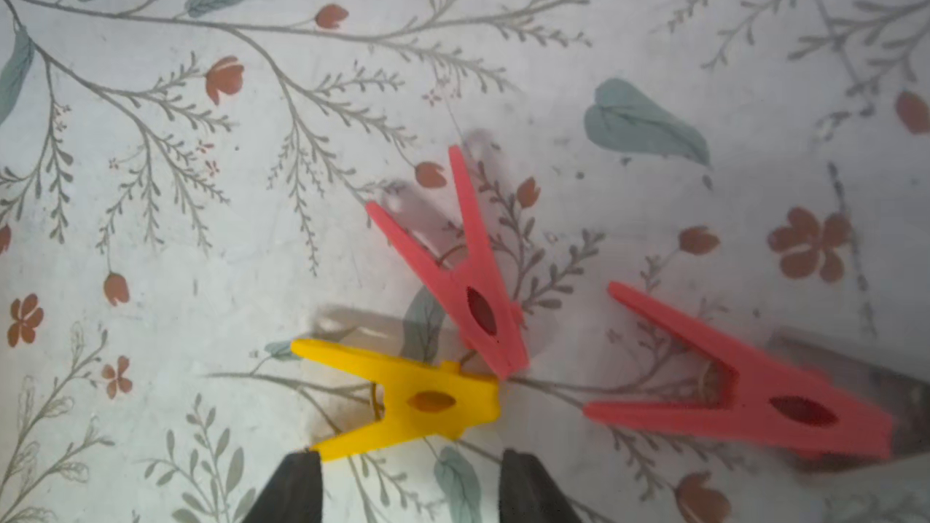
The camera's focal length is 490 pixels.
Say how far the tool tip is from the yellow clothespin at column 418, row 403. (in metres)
0.026
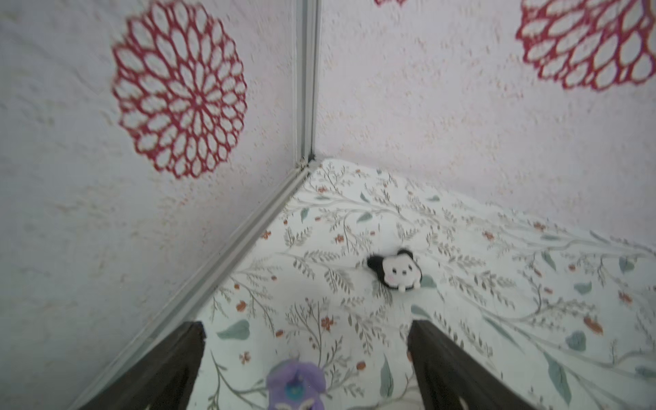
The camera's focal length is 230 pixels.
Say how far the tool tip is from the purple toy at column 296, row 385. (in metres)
0.098
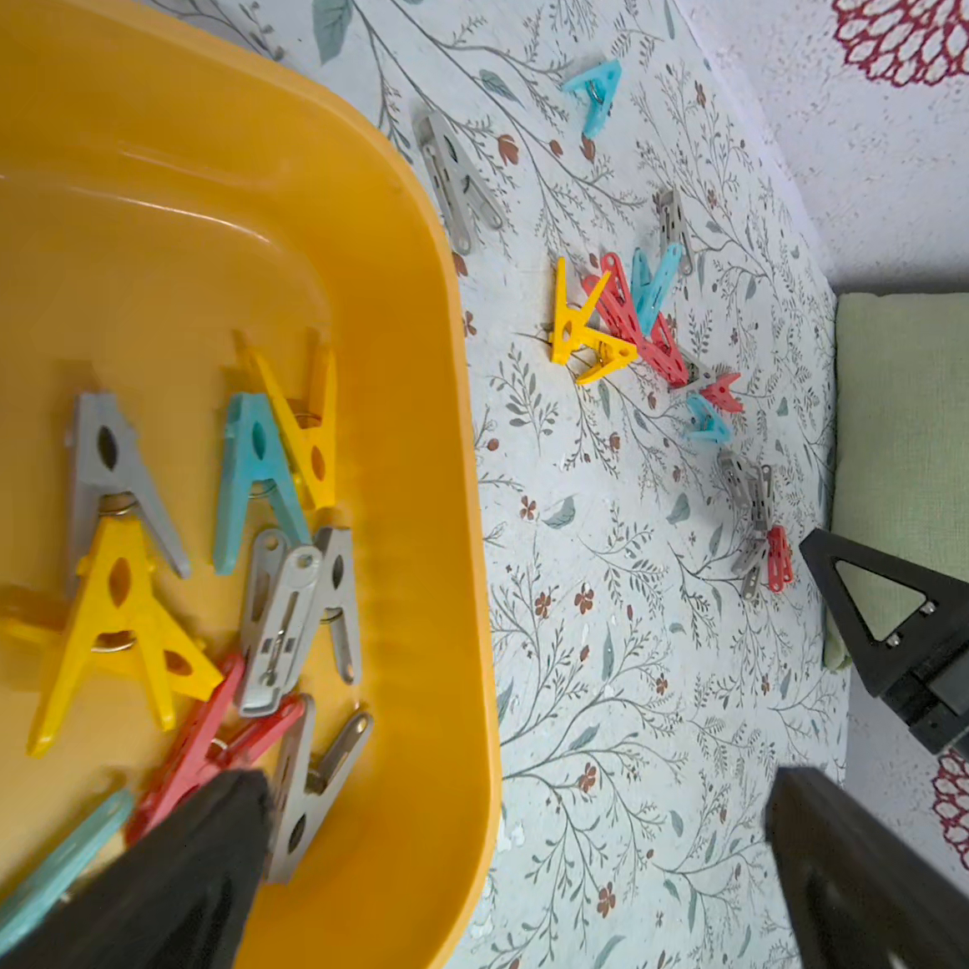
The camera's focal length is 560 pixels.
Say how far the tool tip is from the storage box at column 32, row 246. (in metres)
0.178
